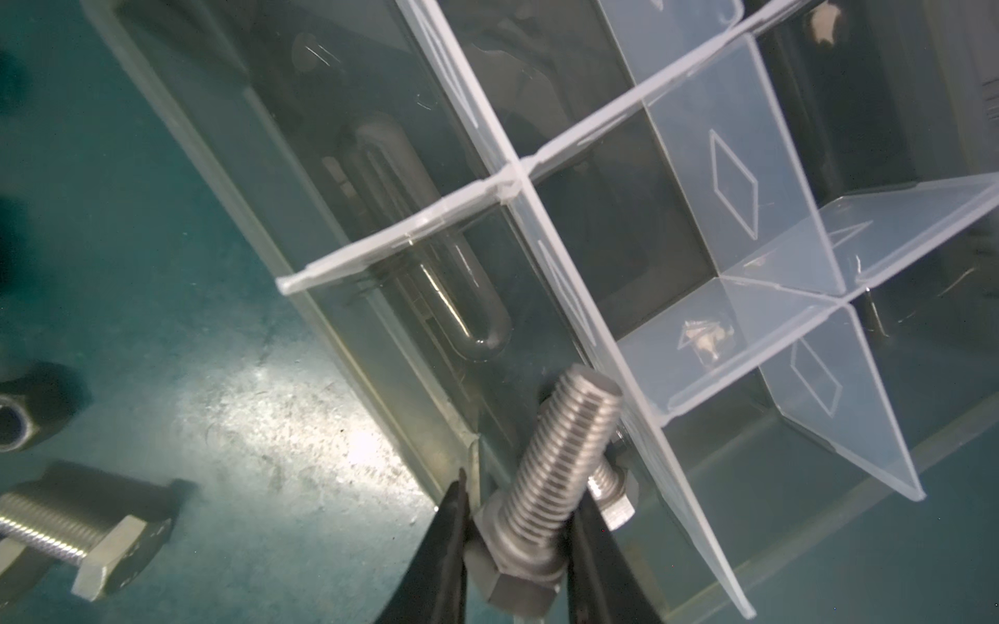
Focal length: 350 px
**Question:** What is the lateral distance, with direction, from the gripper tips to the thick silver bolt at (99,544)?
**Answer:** left by 146 mm

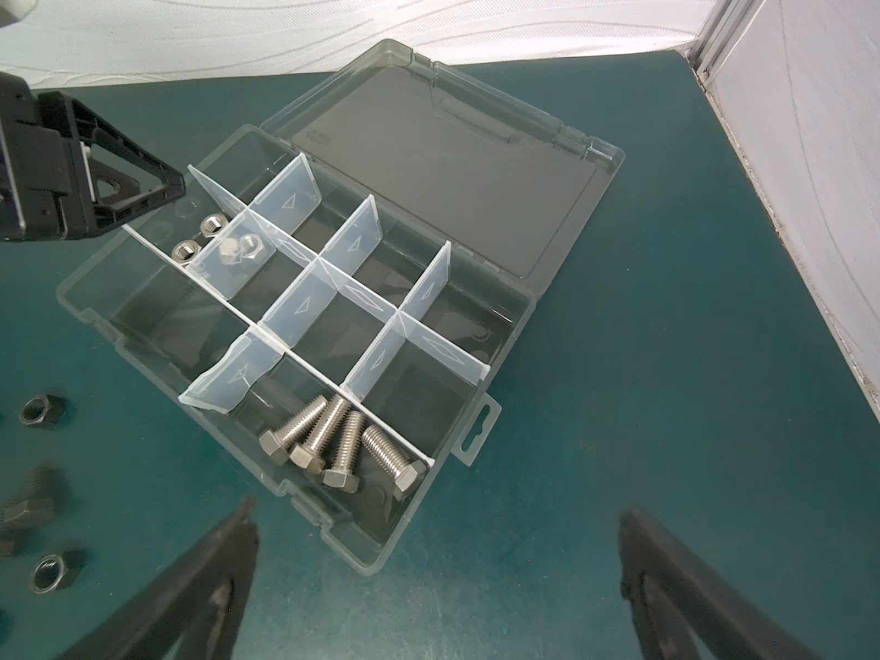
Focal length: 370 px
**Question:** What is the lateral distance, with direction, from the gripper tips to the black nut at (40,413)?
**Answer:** left by 302 mm

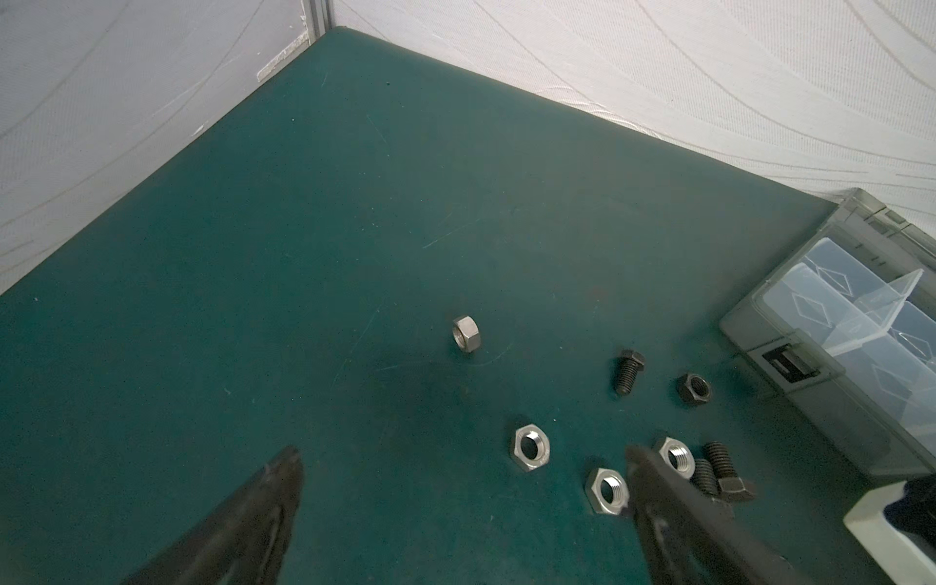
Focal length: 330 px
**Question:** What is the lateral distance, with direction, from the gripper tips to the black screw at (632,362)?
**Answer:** right by 134 mm

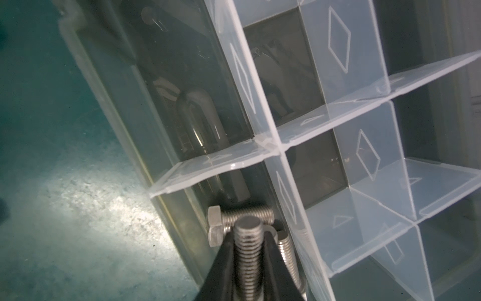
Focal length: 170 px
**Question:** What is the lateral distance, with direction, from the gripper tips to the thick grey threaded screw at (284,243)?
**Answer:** right by 30 mm

